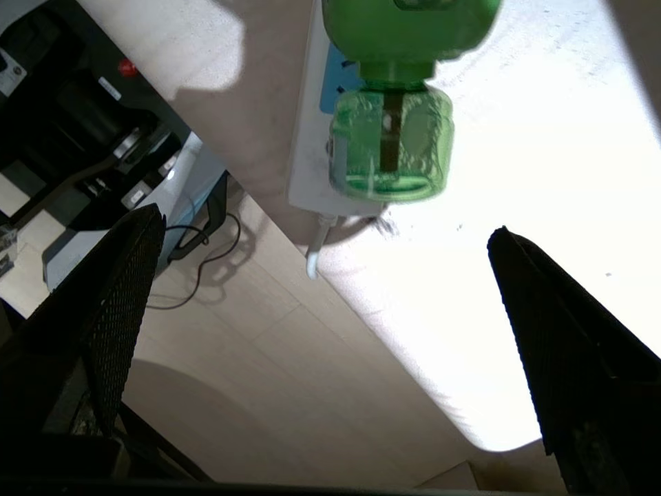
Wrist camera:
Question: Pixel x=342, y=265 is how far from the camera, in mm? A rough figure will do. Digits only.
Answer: 260

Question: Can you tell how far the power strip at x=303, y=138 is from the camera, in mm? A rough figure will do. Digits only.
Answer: 232

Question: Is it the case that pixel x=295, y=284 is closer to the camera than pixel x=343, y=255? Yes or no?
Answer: no

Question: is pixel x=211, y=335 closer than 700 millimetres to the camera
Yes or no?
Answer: no

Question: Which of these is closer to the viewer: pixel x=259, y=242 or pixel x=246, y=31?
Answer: pixel x=246, y=31

